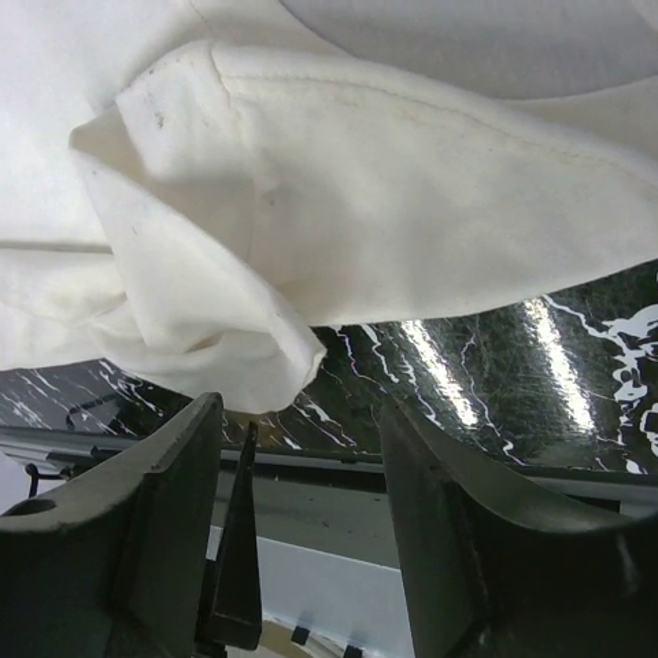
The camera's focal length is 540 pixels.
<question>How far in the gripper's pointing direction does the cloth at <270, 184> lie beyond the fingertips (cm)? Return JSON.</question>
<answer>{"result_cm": 7.4}</answer>
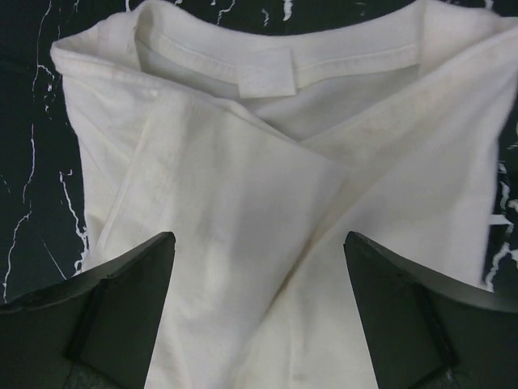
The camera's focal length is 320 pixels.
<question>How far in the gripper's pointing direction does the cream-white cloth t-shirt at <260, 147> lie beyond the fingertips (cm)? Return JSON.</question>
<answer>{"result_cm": 4.5}</answer>
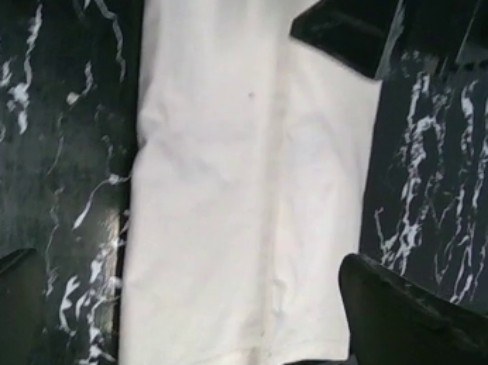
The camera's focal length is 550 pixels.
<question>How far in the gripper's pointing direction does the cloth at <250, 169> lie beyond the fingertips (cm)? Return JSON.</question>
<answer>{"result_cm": 20.4}</answer>
